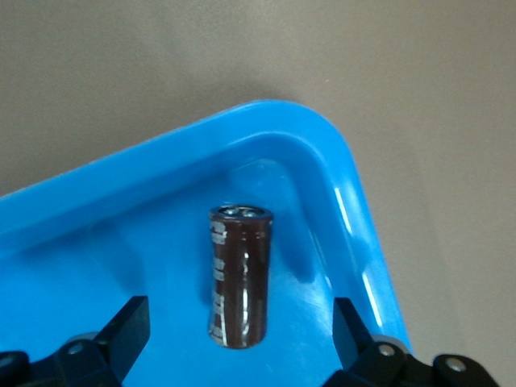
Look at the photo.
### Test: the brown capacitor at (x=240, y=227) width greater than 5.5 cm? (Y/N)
N.

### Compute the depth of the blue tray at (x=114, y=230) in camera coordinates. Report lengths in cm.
15.3

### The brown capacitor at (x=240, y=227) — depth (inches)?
5.2

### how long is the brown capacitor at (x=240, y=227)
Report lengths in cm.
6.5

